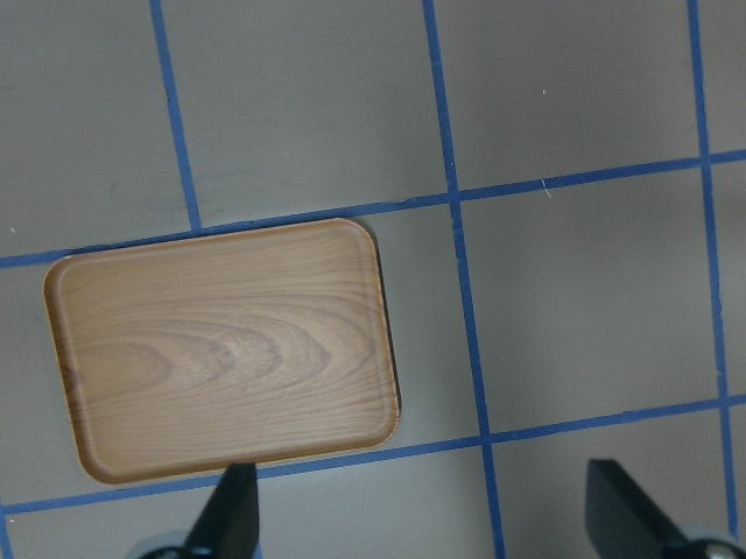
Q: Estimate the distance from the camera to the tray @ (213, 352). In metres, please. Return JSON.
A: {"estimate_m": 0.520}
Q: Which way is the tray from the gripper, left or right? Return JSON.
A: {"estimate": "left"}
